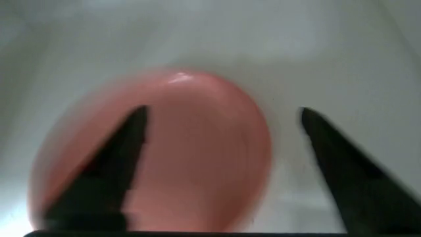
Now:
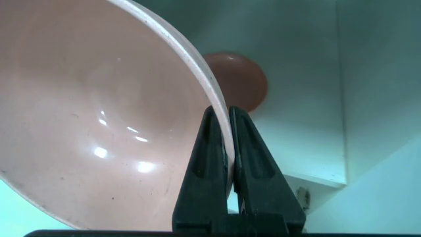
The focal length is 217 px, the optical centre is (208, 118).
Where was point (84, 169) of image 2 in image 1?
out of view
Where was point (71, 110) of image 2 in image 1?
out of view
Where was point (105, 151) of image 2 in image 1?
out of view
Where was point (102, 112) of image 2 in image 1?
out of view
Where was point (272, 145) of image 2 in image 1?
out of view
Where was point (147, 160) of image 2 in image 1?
out of view
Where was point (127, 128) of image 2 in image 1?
out of view
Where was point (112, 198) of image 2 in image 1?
out of view
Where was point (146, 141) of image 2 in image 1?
out of view
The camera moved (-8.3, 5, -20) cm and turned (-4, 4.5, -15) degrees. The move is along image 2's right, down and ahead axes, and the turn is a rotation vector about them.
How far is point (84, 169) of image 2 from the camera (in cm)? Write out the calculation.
Same point in image 1: out of view, so can't triangulate
Estimated depth: about 16.6 cm
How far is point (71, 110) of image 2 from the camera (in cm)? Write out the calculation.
Same point in image 1: out of view, so can't triangulate
Estimated depth: about 16.0 cm
